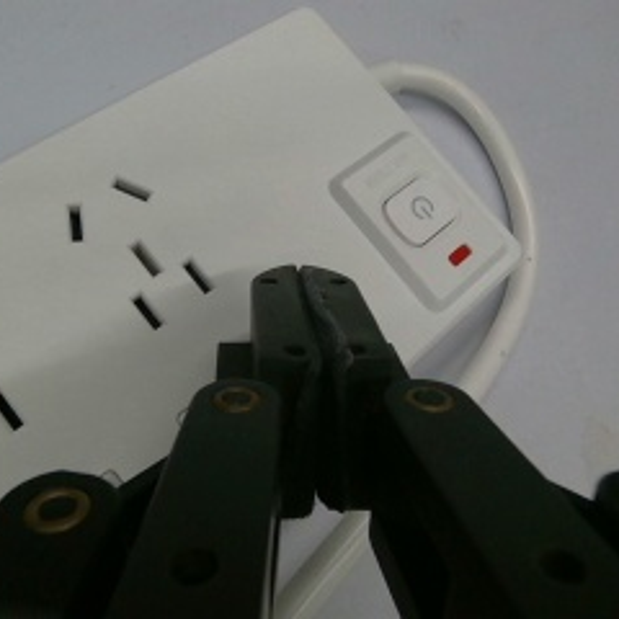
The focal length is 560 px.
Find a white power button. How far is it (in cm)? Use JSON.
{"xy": [421, 207], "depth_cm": 12.7}
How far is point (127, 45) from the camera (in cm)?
15.5
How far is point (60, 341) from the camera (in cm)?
10.5
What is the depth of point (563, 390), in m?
0.152
